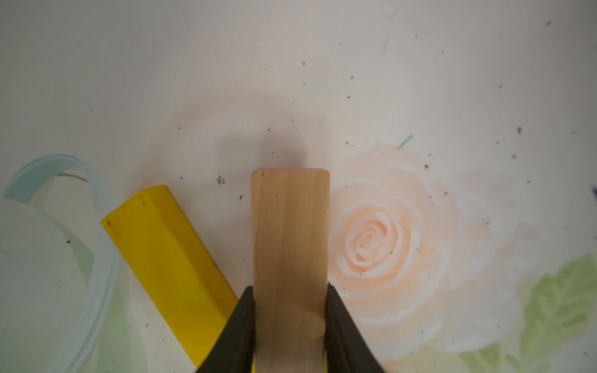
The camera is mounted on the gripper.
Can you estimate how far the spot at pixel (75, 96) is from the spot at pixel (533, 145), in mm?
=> 223 mm
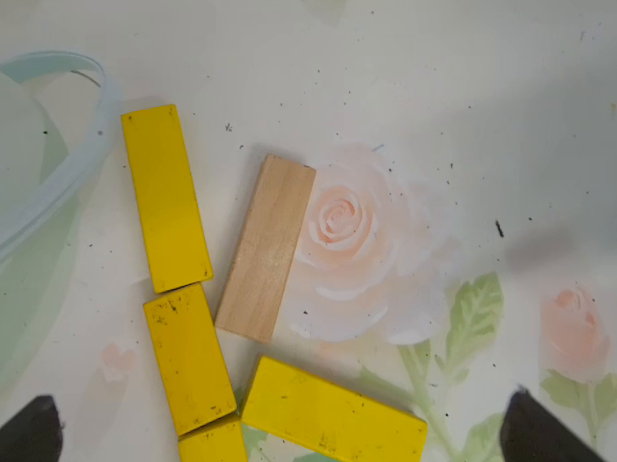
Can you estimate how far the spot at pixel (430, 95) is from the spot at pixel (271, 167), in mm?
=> 112 mm
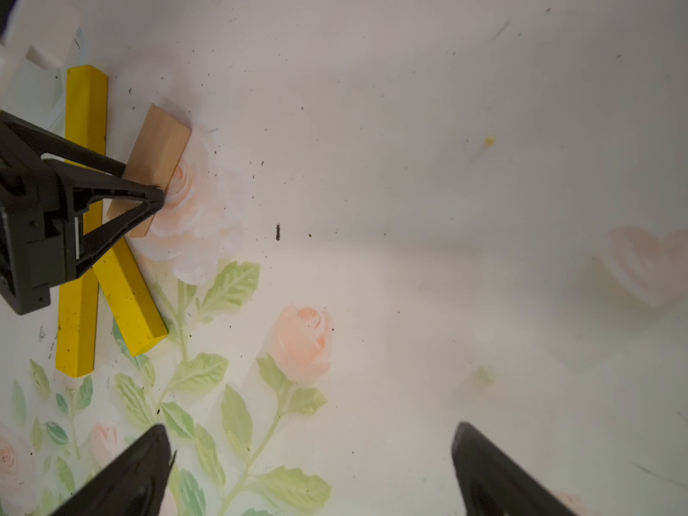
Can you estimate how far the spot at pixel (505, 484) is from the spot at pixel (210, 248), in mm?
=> 203 mm
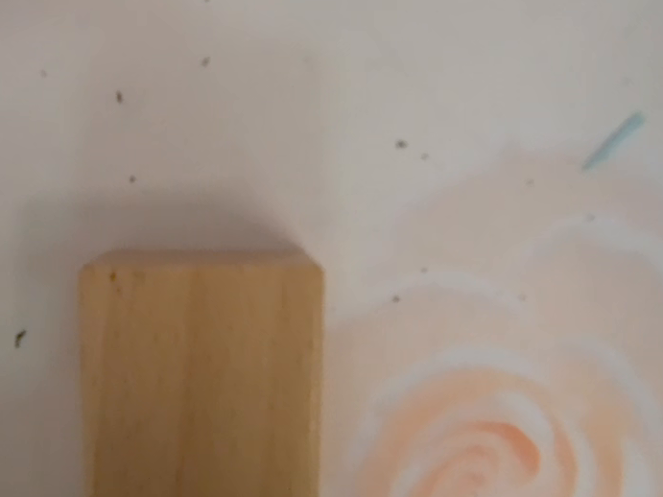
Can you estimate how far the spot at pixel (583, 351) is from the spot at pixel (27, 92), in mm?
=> 83 mm
